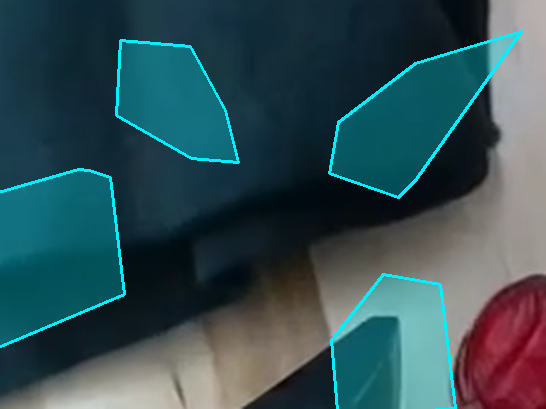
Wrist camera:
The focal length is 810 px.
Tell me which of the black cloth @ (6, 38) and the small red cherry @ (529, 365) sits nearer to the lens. The small red cherry.
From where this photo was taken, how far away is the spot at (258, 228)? 0.101 meters.
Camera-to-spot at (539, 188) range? 0.119 meters.
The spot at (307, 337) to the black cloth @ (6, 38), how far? 0.059 meters.
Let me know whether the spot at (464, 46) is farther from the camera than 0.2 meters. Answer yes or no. No.
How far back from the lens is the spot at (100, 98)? 0.115 meters.
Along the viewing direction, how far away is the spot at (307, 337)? 0.123 meters.
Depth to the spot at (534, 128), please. 0.121 meters.
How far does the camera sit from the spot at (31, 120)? 0.118 meters.
